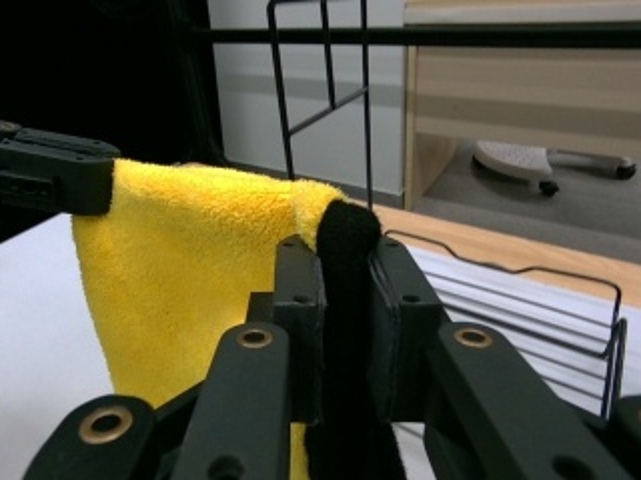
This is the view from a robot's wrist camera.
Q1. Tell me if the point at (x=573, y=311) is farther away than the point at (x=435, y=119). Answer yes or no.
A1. No

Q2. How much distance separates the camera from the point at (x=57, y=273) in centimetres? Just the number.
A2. 48.8

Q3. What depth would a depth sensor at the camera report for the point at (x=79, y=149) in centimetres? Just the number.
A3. 16.9

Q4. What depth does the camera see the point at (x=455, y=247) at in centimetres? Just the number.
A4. 50.6

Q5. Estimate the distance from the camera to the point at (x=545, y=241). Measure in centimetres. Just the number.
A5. 149.5

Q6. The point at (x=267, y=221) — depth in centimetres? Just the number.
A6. 11.3

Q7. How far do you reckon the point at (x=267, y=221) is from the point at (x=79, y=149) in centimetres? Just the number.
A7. 10.4

